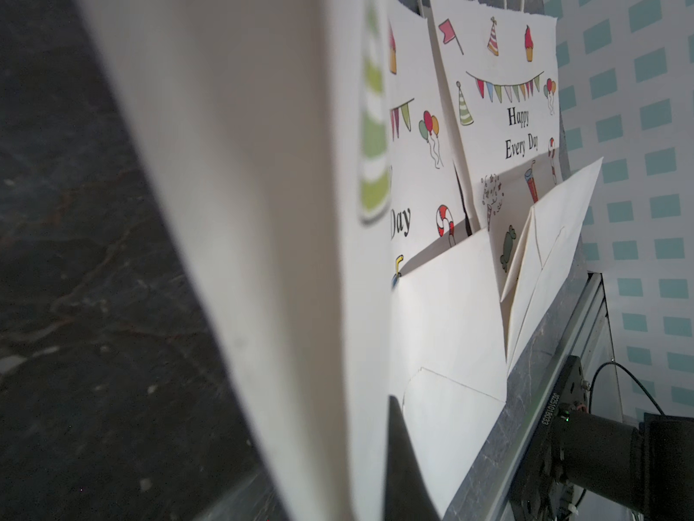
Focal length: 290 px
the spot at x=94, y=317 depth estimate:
9 cm
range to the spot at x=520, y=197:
24 cm
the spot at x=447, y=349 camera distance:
17 cm
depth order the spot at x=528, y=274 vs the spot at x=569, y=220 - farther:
the spot at x=569, y=220
